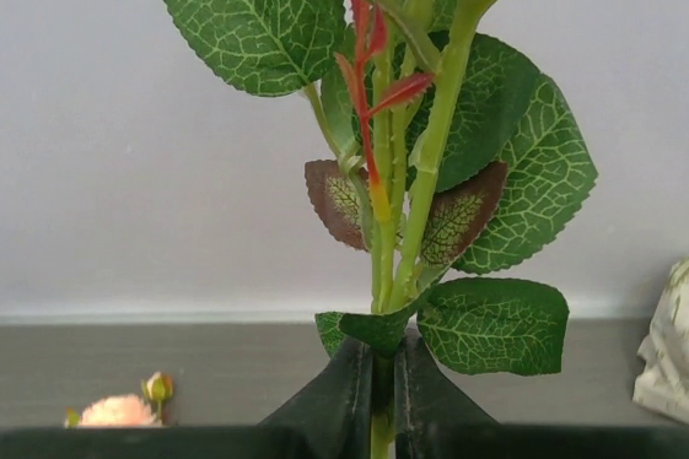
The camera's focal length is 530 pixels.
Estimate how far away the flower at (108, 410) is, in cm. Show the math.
True size ≈ 6.3 cm
Edge pixels: (84, 410), (151, 410)
Size in pixels = 151 - 84 = 67 px
Depth = focal length * true size / size in pixels = 530 * 6.3 / 67 = 49.8 cm
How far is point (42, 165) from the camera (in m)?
0.535
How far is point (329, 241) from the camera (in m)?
0.606
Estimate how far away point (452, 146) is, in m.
0.116
